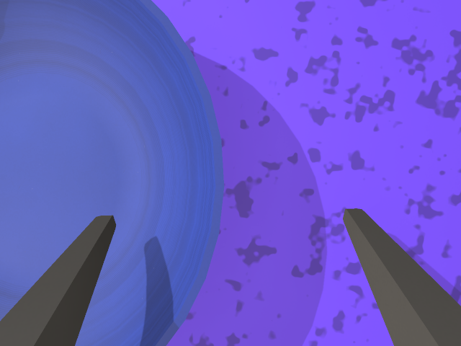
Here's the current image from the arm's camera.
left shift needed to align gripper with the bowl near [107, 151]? yep
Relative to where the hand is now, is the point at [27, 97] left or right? left
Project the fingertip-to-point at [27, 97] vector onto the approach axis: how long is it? 2.0 inches
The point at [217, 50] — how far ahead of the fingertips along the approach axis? 2.3 inches
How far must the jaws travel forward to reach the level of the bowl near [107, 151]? 1.3 inches
